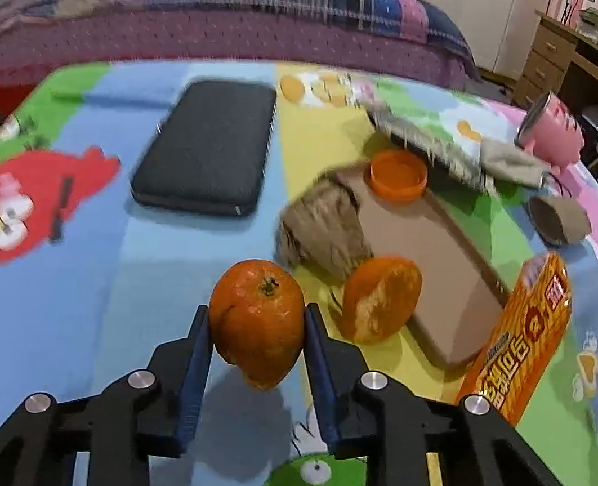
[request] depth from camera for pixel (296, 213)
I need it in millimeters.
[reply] 167 mm
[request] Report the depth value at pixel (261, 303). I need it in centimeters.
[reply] 10.4 cm
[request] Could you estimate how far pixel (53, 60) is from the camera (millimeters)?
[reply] 798 mm
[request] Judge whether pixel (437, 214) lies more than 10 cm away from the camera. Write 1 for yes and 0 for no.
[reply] 1
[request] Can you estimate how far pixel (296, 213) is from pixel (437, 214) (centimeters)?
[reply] 11.5 cm
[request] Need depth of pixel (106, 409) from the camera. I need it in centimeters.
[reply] 5.8 cm
